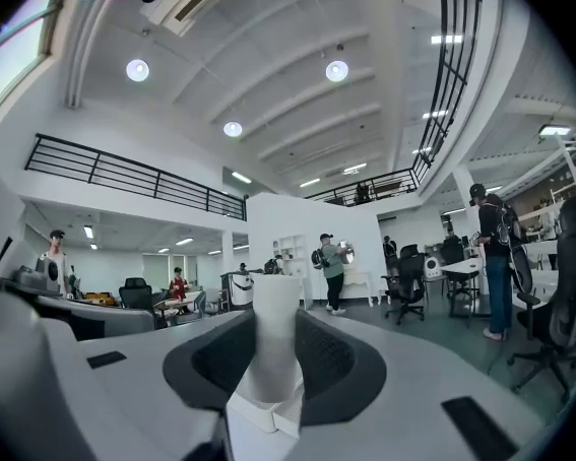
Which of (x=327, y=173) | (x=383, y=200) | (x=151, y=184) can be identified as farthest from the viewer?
(x=327, y=173)

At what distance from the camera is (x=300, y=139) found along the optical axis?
5.97 meters

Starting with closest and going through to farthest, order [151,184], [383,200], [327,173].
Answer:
[151,184], [383,200], [327,173]

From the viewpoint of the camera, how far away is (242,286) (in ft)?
11.47

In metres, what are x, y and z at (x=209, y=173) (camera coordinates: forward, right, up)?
(4.591, -2.559, 1.931)

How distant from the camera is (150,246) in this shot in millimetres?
5372

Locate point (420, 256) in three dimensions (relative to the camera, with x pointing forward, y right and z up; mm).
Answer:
(1931, 2001, -365)

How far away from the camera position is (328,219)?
398.4 cm

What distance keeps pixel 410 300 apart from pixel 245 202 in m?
5.45

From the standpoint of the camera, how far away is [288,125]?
542.6 centimetres

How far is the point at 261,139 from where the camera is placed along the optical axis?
5969 mm

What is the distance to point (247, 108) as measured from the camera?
4415 mm

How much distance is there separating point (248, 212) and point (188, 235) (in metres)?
2.34

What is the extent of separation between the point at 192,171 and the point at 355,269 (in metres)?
5.28

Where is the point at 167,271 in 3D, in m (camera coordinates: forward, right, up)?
(7.152, -6.894, -2.305)

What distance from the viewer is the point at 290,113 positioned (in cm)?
490.2

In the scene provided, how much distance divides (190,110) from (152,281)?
27.314ft

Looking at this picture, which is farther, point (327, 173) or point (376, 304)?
point (327, 173)

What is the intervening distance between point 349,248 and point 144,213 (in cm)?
473.5

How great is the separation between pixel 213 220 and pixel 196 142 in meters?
2.75

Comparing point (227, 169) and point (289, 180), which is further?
point (289, 180)

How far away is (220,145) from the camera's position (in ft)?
16.64

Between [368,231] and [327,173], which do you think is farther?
[327,173]
